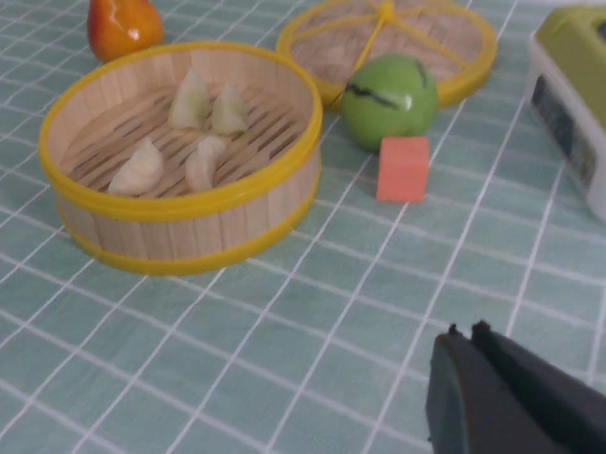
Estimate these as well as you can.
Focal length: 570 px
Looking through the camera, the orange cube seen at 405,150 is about 44 cm away.
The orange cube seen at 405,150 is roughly 4 cm across.
